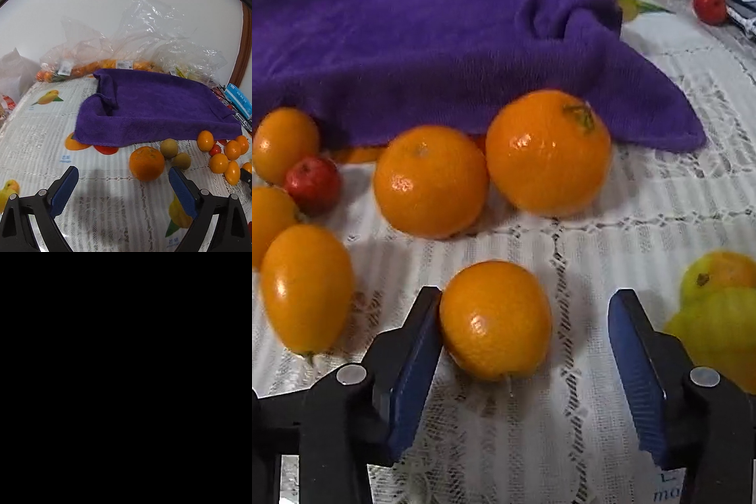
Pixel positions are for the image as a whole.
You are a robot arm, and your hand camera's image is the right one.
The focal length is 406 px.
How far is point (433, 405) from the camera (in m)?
0.104
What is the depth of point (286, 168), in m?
0.152
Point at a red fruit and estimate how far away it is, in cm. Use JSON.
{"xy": [312, 182], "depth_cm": 14.5}
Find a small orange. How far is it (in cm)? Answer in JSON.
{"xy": [497, 318], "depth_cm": 9.8}
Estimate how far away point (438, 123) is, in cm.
17.4
